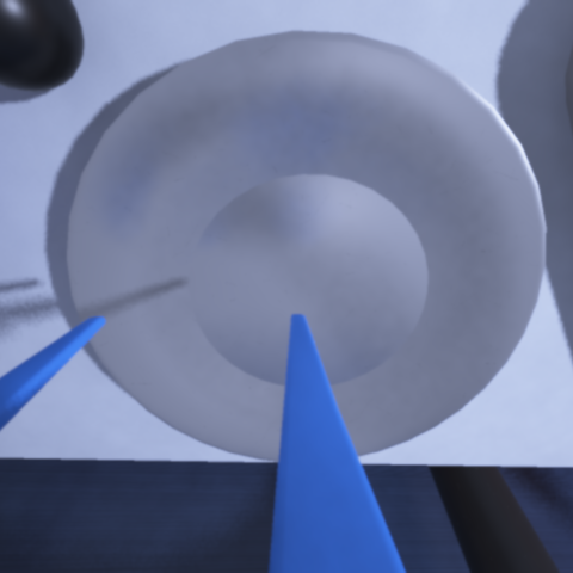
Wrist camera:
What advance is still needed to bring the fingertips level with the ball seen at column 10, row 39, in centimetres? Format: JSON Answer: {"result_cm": 2.2}
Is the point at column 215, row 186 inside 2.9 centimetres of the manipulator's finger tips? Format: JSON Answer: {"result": false}
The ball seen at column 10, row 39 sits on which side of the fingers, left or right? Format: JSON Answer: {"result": "left"}
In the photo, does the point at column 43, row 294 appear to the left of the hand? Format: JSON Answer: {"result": true}
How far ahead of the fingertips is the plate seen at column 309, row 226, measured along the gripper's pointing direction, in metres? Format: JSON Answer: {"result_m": 0.058}
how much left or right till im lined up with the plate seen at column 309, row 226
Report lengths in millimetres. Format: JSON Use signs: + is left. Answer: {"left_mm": -43}
